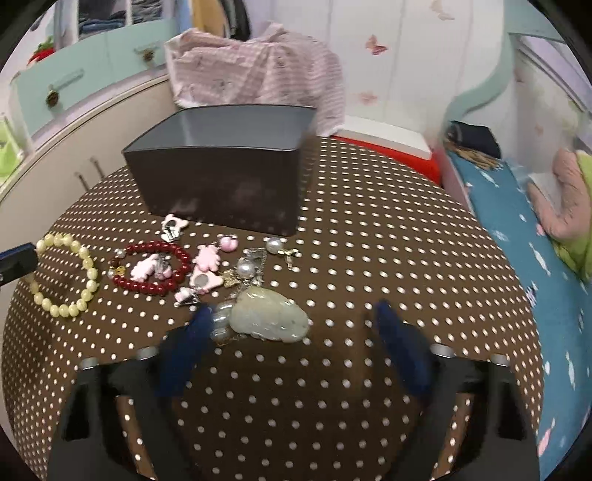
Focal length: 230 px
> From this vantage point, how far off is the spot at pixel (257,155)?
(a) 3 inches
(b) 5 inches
(b)
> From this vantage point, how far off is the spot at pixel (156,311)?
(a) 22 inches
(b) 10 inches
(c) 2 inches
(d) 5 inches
(d)
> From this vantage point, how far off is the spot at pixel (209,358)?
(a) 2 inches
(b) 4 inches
(b)
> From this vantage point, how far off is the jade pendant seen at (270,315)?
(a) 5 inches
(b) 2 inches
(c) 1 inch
(a)
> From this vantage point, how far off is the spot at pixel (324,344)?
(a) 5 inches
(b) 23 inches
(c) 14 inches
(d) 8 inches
(a)
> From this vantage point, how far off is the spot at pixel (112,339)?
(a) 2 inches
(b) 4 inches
(b)
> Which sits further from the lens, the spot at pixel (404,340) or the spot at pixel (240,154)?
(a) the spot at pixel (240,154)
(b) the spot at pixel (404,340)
(a)
